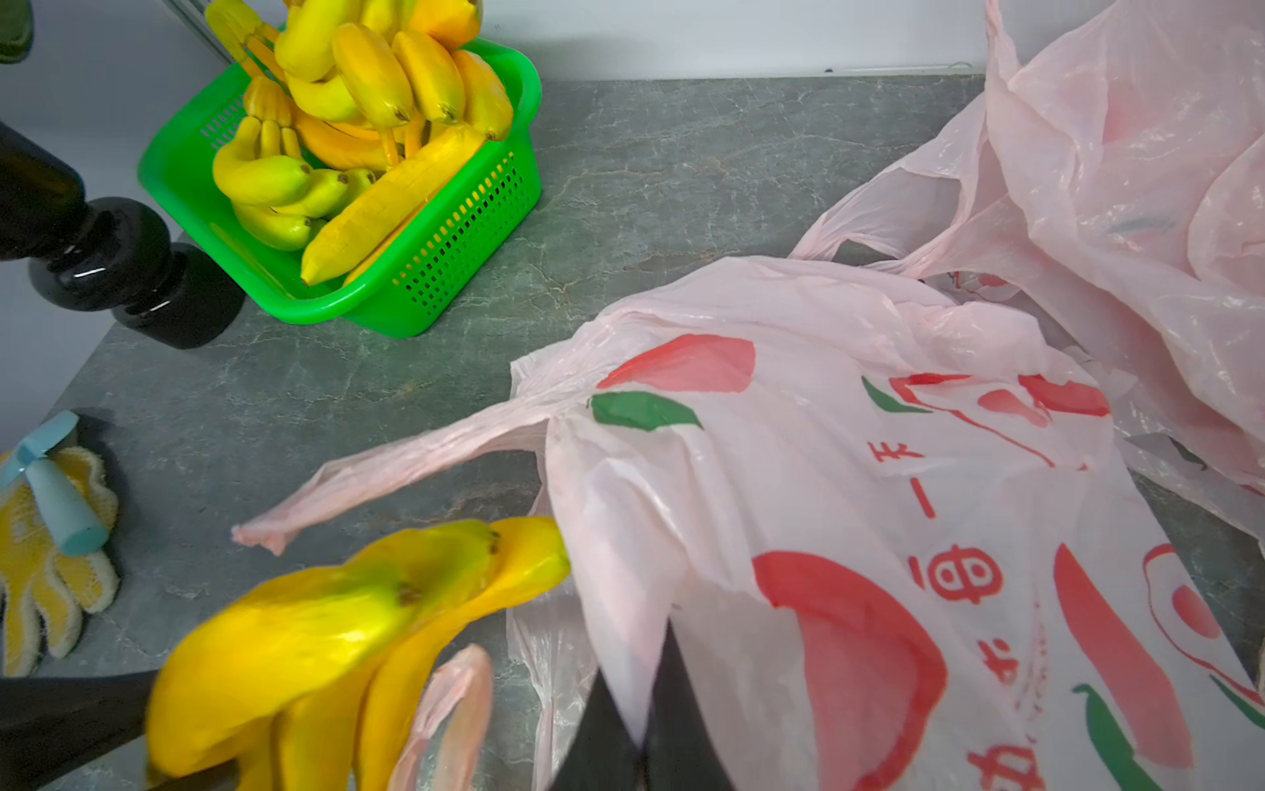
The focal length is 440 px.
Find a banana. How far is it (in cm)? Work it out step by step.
Location: (428, 64)
Endpoints: (411, 84), (455, 65)
Span in pixels = sqrt((455 - 411)^2 + (84 - 65)^2) = 48 px
Actual span: about 3.1 cm
Depth = focal length * actual span / span in pixels = 440 * 3.1 / 48 = 28.4 cm
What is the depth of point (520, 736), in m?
0.258
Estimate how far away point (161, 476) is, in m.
0.390
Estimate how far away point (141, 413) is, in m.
0.425
